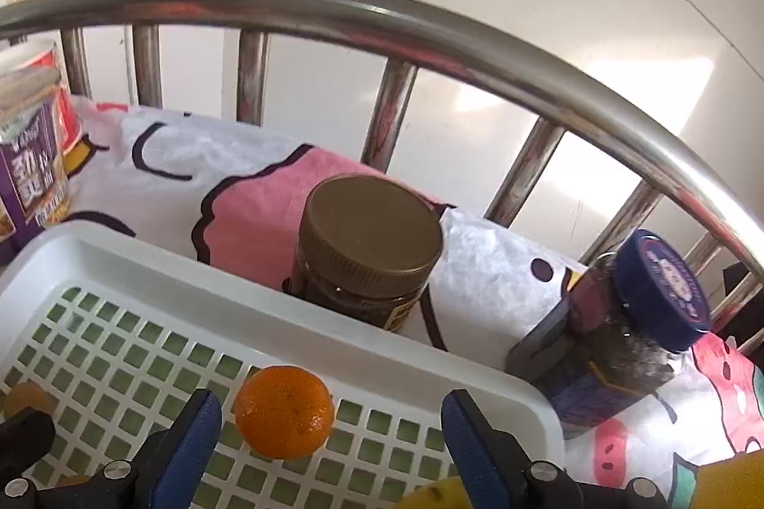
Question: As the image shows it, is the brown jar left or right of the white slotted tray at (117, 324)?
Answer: right

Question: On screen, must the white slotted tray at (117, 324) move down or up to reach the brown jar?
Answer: up

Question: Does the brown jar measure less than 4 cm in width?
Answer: No

